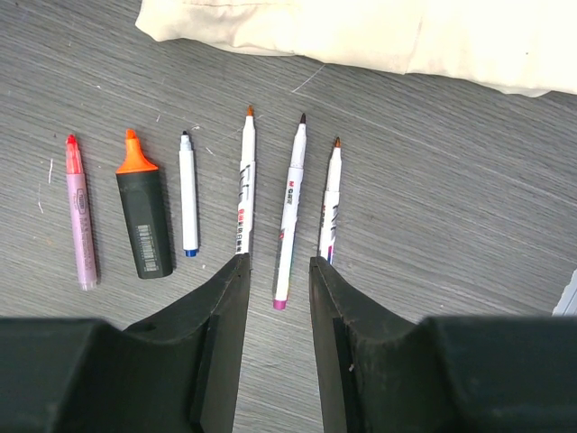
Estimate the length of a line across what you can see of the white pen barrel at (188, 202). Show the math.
Physical span: about 7.0 cm
Edge pixels: (186, 150), (191, 254)
Apparent span = sqrt((191 - 186)^2 + (254 - 150)^2) = 104 px
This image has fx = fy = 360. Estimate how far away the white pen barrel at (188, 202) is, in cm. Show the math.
Distance from the camera = focal length * physical span / apparent span = 360 * 7.0 / 104 = 24.2 cm
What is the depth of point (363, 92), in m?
0.24
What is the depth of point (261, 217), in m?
0.25
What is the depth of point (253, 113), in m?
0.24
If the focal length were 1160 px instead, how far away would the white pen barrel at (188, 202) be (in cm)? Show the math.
Distance from the camera = focal length * physical span / apparent span = 1160 * 7.0 / 104 = 78.1 cm
